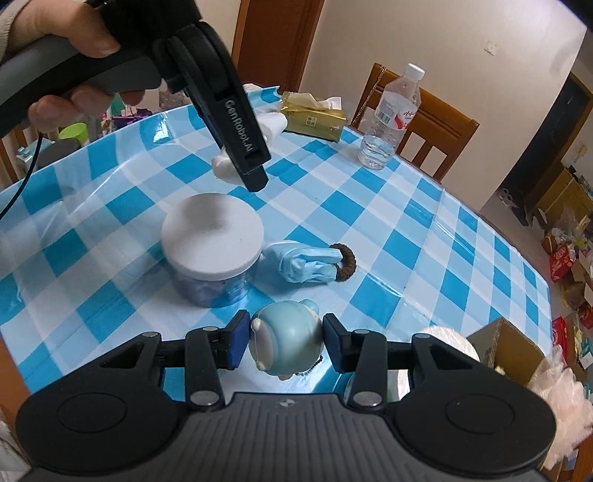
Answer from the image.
Query: If y coordinates were measured upward from the bottom edge of the photo, which of the blue plush toy or the white lid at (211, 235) would have the smaller y?
Result: The blue plush toy.
Query: In top-left-origin pixel coordinates, is the y of the blue plush toy minus the y of the white lid negative or positive?
Result: Positive.
Query: Does the blue face mask fail to be farther from the lens than the blue plush toy?
Result: No.
